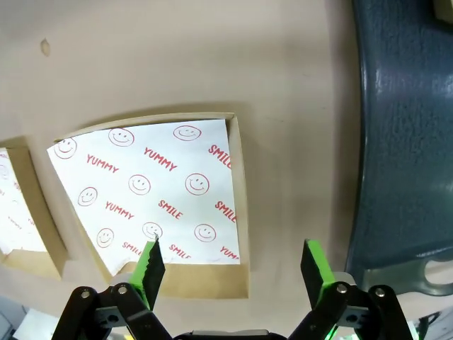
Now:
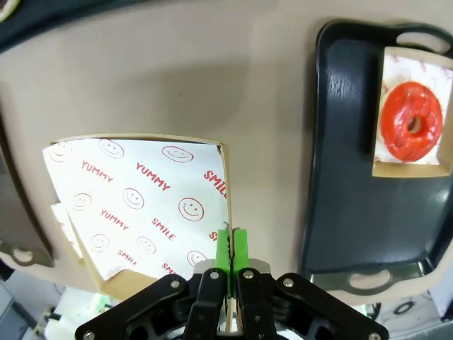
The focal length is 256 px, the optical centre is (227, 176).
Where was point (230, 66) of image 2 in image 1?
out of view
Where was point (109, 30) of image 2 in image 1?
out of view
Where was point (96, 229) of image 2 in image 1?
moved
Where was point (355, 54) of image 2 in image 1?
out of view
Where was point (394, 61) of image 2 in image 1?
out of view
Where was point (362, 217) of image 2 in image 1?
[443, 142]
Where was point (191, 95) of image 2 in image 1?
out of view
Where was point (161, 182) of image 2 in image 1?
moved
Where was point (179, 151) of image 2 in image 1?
moved
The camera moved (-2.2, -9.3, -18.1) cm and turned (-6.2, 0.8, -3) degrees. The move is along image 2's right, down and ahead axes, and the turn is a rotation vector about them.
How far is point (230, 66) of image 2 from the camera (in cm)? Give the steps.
Match in image 1: out of view, so can't triangulate
Depth by eye: about 26.2 cm
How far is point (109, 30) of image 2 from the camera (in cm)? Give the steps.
Match in image 1: out of view, so can't triangulate
Depth by eye: about 24.7 cm
